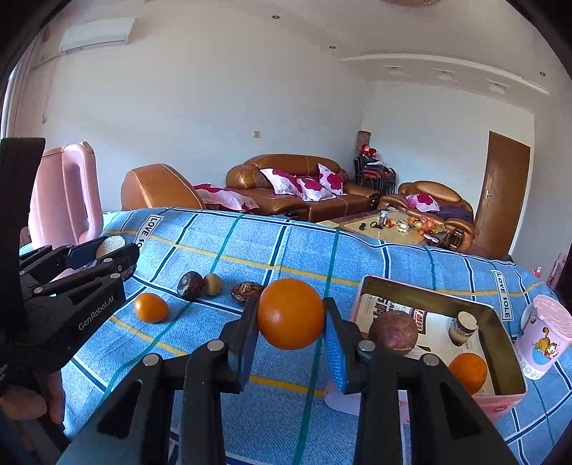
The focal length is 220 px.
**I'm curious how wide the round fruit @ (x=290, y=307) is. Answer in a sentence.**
The estimated width of the round fruit @ (x=290, y=307) is 0.033 metres.

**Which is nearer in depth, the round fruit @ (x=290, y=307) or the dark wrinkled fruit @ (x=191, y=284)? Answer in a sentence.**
Of the round fruit @ (x=290, y=307) and the dark wrinkled fruit @ (x=191, y=284), the lower depth value goes to the round fruit.

